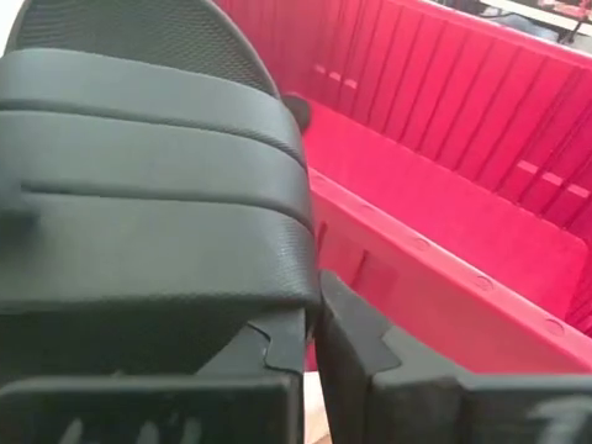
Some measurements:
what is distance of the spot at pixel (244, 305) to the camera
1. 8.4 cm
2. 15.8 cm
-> 1
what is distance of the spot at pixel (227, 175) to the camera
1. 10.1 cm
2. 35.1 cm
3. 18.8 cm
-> 1
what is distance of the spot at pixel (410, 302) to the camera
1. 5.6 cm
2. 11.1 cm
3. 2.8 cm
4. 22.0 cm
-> 4
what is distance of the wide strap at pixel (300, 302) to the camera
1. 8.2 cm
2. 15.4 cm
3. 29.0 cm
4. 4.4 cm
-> 1
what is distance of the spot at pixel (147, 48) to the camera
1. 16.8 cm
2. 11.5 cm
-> 2
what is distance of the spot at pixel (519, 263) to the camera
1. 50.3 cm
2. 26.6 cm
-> 1
